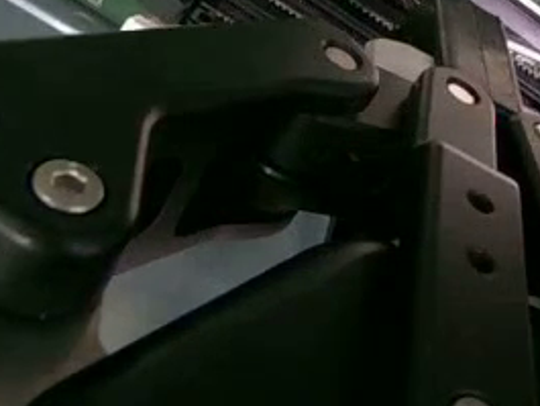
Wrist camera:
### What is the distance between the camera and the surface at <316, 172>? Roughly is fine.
Somewhere near 113 millimetres.

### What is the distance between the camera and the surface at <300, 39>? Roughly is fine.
Somewhere near 114 millimetres.

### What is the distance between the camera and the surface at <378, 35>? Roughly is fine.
Somewhere near 165 millimetres.

